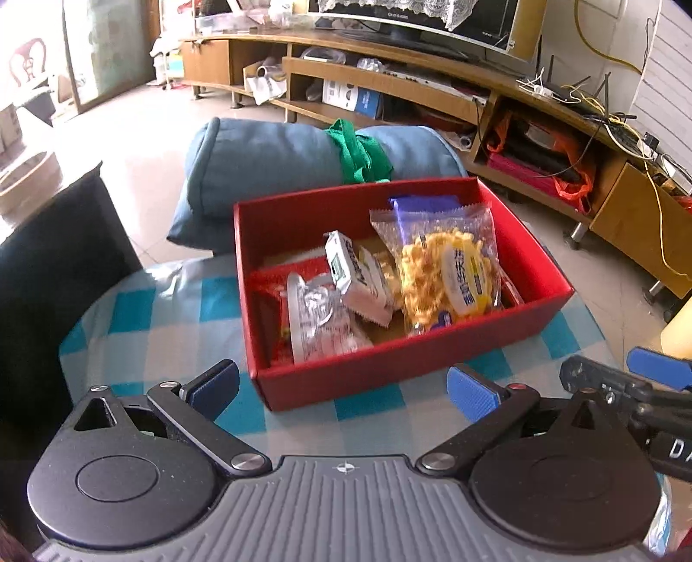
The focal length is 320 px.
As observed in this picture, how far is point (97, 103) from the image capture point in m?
1.562

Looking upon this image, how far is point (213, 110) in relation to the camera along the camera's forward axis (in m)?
1.272

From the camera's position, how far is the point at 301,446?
0.223 metres

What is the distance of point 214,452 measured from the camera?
63 mm

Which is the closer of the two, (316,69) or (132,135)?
(316,69)

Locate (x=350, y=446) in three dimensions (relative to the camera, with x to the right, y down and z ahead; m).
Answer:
(0.002, 0.116, 0.226)

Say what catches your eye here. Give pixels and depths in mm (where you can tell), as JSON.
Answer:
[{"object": "rolled blue cushion", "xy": [268, 164], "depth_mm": 316}, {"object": "blue-checked tablecloth", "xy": [174, 311], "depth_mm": 288}, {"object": "red box", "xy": [388, 372], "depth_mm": 233}, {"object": "white packet", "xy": [359, 276], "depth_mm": 254}, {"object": "long wooden TV stand", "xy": [432, 86], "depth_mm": 730}, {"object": "dark table", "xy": [51, 259]}]

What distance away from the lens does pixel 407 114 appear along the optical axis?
0.983 m

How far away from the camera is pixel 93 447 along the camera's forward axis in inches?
2.04

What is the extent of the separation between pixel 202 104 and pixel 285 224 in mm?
1512

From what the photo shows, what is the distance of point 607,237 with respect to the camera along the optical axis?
2.267 feet

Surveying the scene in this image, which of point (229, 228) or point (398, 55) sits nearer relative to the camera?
point (229, 228)

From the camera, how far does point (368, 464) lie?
0.199 feet

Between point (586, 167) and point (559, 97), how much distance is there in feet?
0.721

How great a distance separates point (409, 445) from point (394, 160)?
33.2 centimetres

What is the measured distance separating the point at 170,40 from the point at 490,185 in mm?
1904

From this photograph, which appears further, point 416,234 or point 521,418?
point 416,234

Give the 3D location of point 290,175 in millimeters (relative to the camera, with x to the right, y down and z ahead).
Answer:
(-59, -123, 322)
